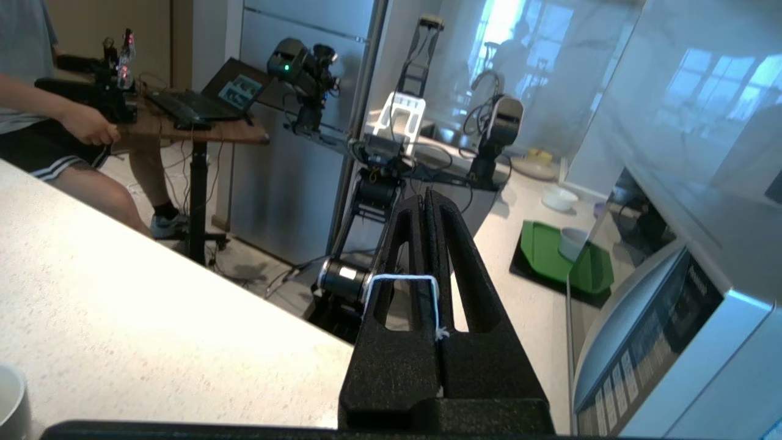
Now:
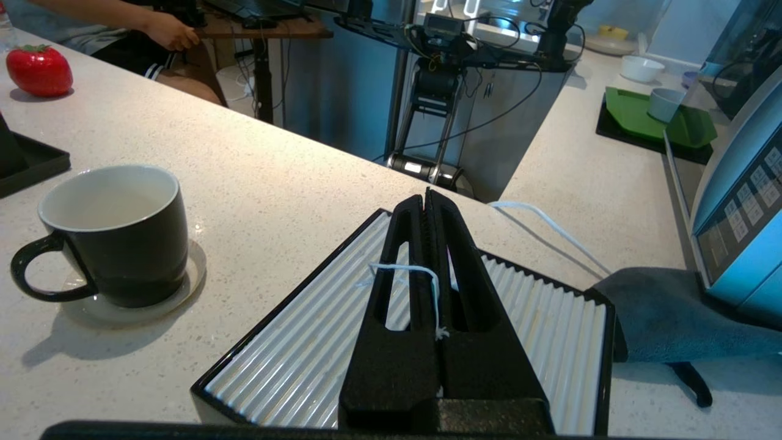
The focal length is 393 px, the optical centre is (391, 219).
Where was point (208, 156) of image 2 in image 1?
[104, 300]
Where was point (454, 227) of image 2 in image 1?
on the gripper
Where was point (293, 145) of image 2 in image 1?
[202, 285]
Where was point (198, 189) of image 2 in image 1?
[79, 346]
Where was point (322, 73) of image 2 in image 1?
[272, 166]
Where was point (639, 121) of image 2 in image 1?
[548, 261]
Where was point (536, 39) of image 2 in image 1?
[469, 161]
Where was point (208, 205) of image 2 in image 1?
[84, 368]
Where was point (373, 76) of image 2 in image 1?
[320, 174]
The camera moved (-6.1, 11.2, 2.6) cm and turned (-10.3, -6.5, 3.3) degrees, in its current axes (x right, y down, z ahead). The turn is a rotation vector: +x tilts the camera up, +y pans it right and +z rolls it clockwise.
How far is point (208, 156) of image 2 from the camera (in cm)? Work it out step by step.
Same point in image 1: (104, 300)
Lens distortion: small
Without the rotation = (104, 300) rotated by (10.3, 6.5, -3.3) degrees = (175, 239)
Parallax in y = 239 - 156 = 83 px
Pixels from centre = 239 - 219 = 20 px
Depth = (focal length * move down - pixels from centre * move ahead) / parallax = (393 * 11.2 - 20 * 2.6) / 83 = (4401.6 - 52) / 83 = 4349.6 / 83 = 52.4 cm
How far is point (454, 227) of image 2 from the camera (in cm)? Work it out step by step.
Same point in image 1: it moves with the camera, so can't triangulate
Depth ≈ 10.8 cm
